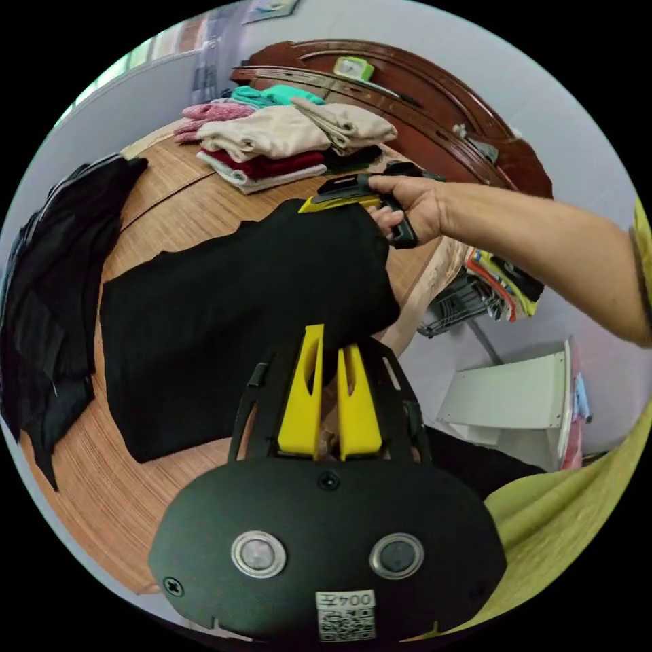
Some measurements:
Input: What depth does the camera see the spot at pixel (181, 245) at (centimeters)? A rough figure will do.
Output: 28 cm.
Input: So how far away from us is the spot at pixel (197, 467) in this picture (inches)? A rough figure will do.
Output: 8 in.
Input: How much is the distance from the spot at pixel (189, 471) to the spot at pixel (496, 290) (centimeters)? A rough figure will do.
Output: 92 cm.
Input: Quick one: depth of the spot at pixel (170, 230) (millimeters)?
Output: 283 mm.
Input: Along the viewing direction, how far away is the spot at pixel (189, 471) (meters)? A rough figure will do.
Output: 0.21 m.
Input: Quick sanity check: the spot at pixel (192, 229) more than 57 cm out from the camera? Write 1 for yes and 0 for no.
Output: 0
